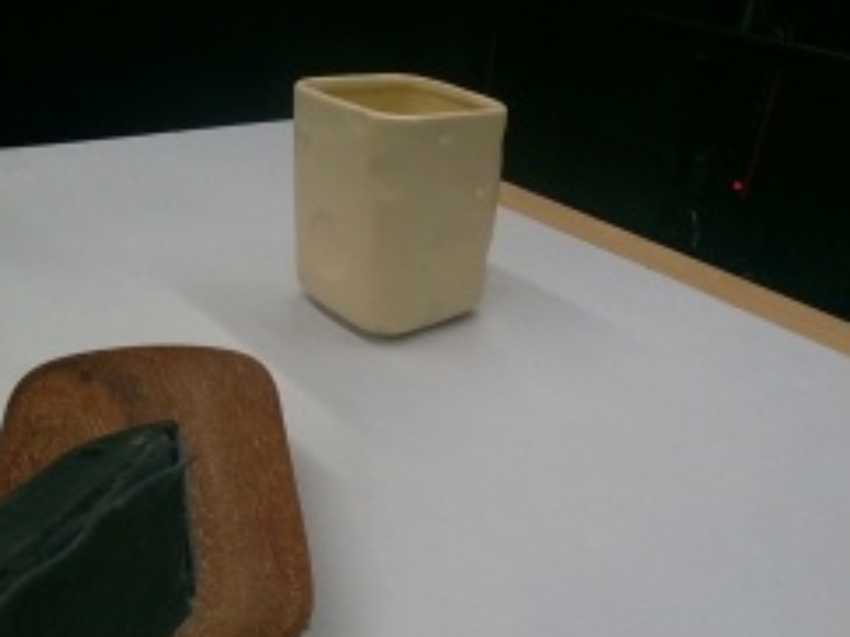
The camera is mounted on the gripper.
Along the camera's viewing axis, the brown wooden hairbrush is 0.235 metres out.
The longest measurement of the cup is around 0.138 metres.
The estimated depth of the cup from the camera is 0.323 metres.
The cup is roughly 0.098 metres across.
